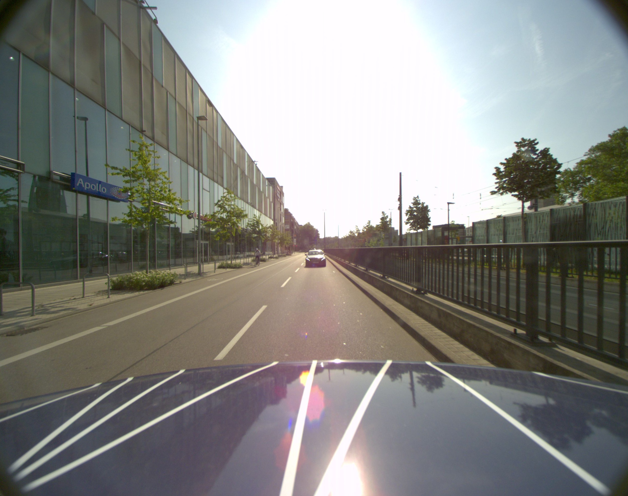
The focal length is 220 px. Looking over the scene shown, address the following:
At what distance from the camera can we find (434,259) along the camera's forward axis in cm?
404

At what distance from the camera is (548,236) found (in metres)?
9.84

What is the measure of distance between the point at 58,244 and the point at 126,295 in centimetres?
5459

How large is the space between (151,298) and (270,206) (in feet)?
155

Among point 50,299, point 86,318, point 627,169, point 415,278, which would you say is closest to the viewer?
point 415,278

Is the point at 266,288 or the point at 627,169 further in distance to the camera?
the point at 627,169

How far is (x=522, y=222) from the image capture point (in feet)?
32.3

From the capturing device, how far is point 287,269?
1849 cm

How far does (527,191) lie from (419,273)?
9.33 meters

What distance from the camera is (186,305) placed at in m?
7.13

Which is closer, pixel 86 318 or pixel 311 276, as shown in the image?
pixel 86 318

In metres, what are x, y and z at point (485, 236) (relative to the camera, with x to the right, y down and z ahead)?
(10.50, -0.88, 13.56)

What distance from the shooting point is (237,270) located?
60.3ft

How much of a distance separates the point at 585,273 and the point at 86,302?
1168 cm

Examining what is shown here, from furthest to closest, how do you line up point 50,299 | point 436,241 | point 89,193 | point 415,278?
point 436,241 > point 89,193 > point 50,299 > point 415,278

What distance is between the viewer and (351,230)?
59796mm

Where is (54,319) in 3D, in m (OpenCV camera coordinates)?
(-6.87, 1.82, 5.82)

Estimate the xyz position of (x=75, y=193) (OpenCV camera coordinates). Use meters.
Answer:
(-11.17, -2.64, 10.27)

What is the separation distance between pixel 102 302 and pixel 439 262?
409 inches

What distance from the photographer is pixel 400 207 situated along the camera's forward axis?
2474 cm

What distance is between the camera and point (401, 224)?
24709mm

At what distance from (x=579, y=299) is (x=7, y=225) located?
72.1 feet

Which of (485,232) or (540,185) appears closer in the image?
(540,185)
